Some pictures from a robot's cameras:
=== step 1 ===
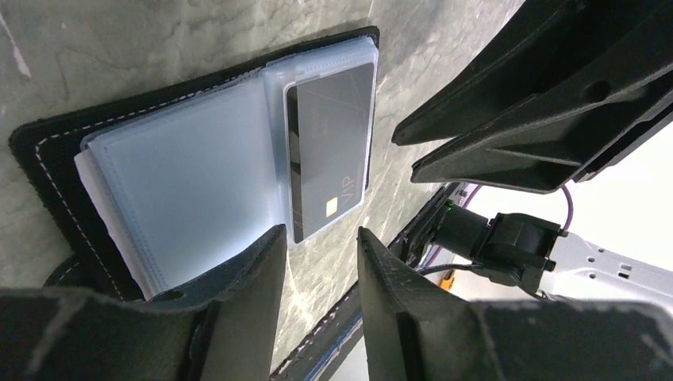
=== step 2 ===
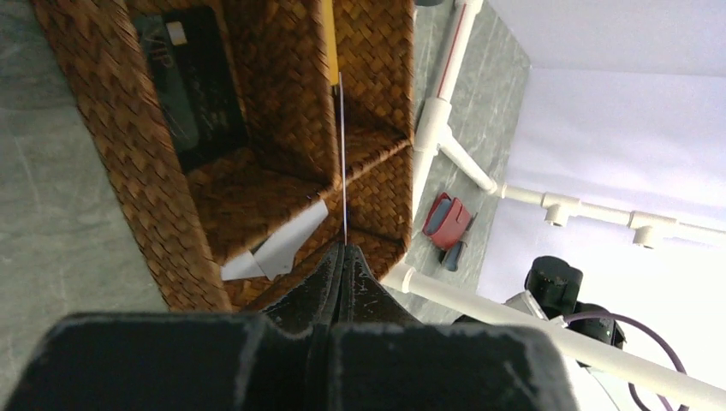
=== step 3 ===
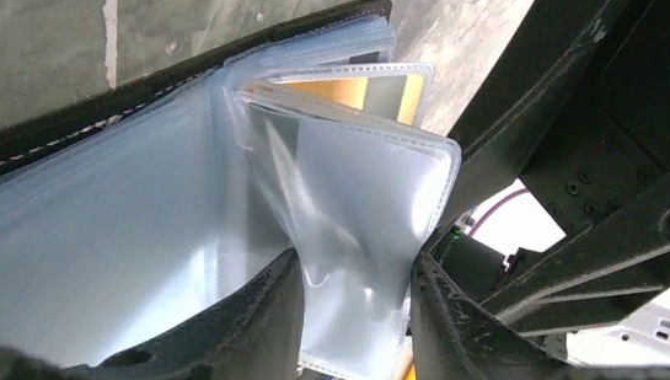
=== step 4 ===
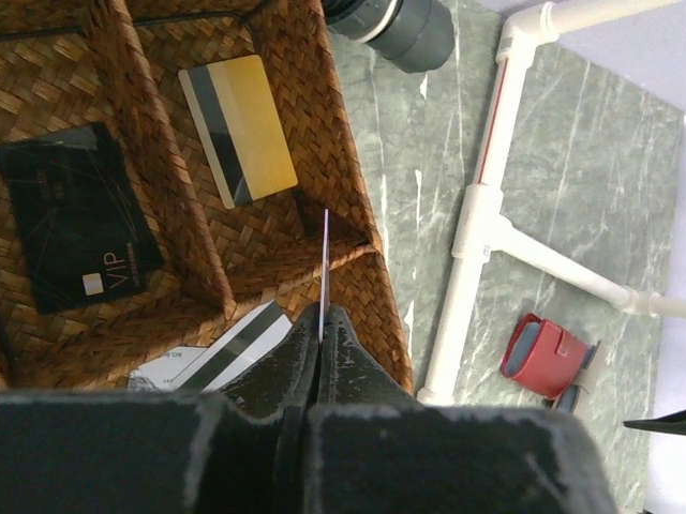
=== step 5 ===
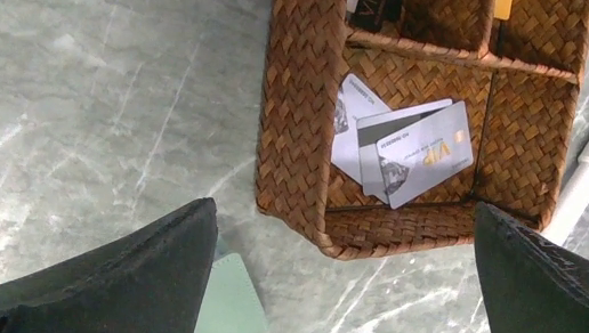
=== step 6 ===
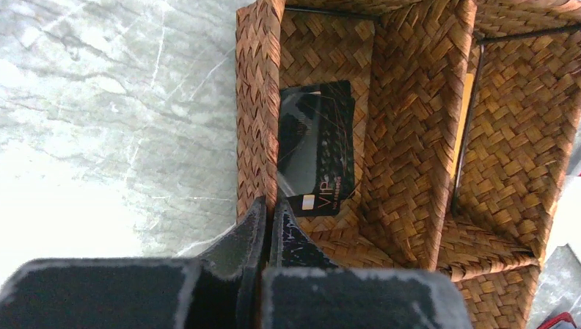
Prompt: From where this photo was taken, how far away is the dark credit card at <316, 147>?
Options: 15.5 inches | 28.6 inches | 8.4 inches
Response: 8.4 inches

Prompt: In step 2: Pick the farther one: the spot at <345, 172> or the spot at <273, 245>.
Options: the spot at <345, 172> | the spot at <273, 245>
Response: the spot at <273, 245>

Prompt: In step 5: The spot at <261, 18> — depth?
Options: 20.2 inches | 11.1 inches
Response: 11.1 inches

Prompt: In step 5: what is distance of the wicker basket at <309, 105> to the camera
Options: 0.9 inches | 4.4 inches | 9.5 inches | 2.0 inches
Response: 9.5 inches

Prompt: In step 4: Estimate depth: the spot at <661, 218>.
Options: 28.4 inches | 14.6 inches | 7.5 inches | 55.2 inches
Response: 28.4 inches

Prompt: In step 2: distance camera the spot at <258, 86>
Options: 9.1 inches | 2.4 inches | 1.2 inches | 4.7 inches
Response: 9.1 inches

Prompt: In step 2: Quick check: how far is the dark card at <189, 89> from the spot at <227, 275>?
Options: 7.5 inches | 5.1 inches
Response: 5.1 inches

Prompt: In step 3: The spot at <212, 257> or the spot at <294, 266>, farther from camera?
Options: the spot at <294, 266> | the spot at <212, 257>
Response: the spot at <212, 257>

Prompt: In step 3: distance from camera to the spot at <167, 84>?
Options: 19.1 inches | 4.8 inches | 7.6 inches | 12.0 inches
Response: 4.8 inches

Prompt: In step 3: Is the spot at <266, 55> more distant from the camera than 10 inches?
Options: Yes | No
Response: No

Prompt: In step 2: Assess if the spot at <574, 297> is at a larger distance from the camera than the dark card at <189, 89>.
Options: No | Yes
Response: Yes

